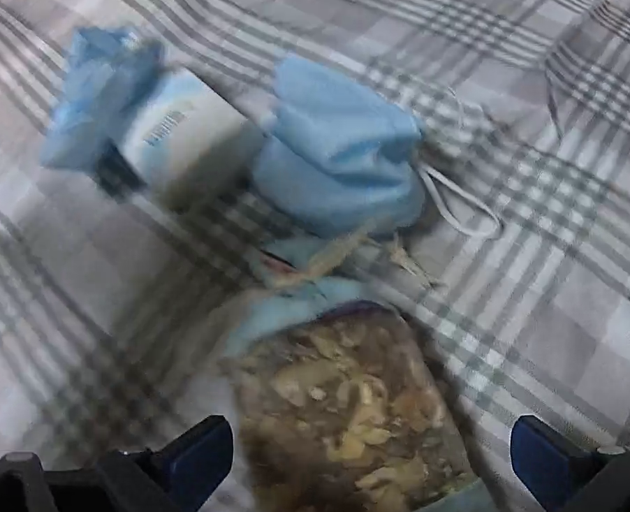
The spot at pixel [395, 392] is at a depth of 149 mm.
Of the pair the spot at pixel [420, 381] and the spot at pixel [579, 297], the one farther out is the spot at pixel [579, 297].
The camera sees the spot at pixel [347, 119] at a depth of 188 mm.
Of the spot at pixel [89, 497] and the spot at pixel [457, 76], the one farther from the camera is the spot at pixel [457, 76].
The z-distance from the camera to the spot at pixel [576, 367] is 171 mm.
